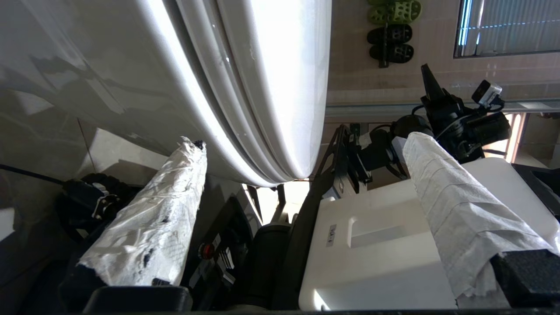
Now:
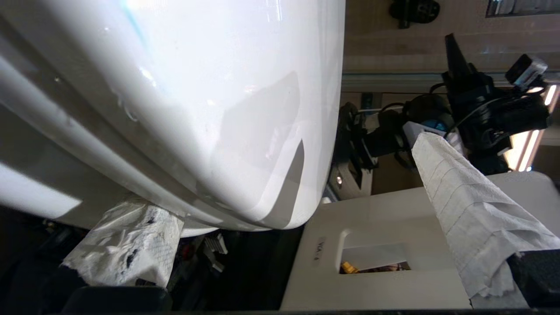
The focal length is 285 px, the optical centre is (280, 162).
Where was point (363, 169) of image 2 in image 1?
[359, 182]
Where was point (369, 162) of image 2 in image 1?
[364, 175]
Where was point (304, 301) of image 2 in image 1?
[323, 273]
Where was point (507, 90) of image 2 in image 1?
[475, 109]
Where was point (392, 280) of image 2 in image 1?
[396, 246]
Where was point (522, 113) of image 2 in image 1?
[489, 127]
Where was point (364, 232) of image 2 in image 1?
[368, 218]
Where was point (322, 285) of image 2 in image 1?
[337, 259]
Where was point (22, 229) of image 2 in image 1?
[56, 232]
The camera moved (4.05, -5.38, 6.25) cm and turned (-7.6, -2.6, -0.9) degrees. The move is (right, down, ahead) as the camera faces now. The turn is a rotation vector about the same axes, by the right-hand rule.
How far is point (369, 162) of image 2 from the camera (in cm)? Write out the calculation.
In image 1: (364, 175)
Lens distortion: small
Corrected for the turn = (364, 175) rotated by (7.6, 2.6, 0.9) degrees = (379, 138)
Shift in y = 138 − 162 = -24 px
Pixels from centre = 138 − 162 = -24 px
Depth = (focal length × move down − pixels from centre × move ahead) ÷ shift = (285 × (-5.38) − (-24) × 6.25) ÷ (-24) = (-1533.3 − (-150)) ÷ (-24) = -1383.3 ÷ (-24) = 57.6 cm
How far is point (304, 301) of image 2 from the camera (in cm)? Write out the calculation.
In image 1: (323, 273)
Lens distortion: small
Corrected for the turn = (323, 273) rotated by (7.6, 2.6, 0.9) degrees = (333, 233)
Shift in y = 233 − 301 = -68 px
Pixels from centre = 233 − 162 = 71 px
Depth = (focal length × move down − pixels from centre × move ahead) ÷ shift = (285 × (-5.38) − 71 × 6.25) ÷ (-68) = (-1533.3 − 443.75) ÷ (-68) = -1977.05 ÷ (-68) = 29.1 cm
